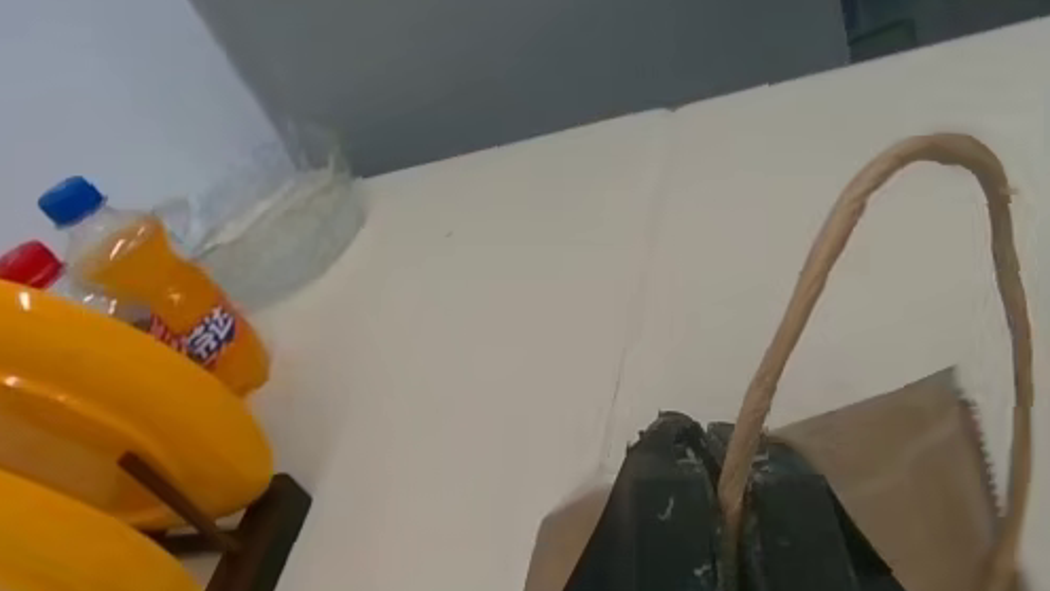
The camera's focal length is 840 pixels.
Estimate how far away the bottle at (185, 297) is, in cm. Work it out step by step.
True span ≈ 15.0 cm
Endpoints: (43, 195), (267, 357)
Span in pixels = √((267 - 43)² + (357 - 195)²) = 276 px
Depth = focal length · true span / span in pixels = 840 · 15.0 / 276 = 45.7 cm
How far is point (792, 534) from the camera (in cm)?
7.1
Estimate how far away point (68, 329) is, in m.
0.307
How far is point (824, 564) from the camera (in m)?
0.069
